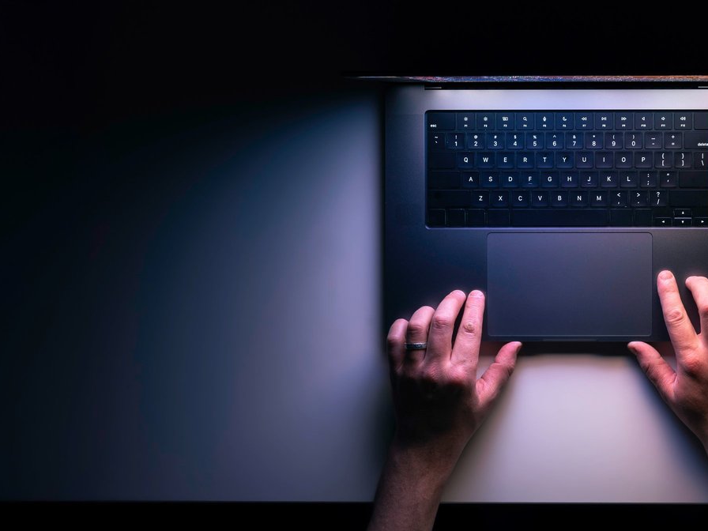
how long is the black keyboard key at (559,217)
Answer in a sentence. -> Lengthwise, the black keyboard key at (559,217) comes in at around 9.5 centimeters.
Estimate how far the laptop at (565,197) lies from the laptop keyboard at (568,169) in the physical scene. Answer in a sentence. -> Between the laptop keyboard at (568,169) and the laptop at (565,197), the distance is 2.8 centimeters.
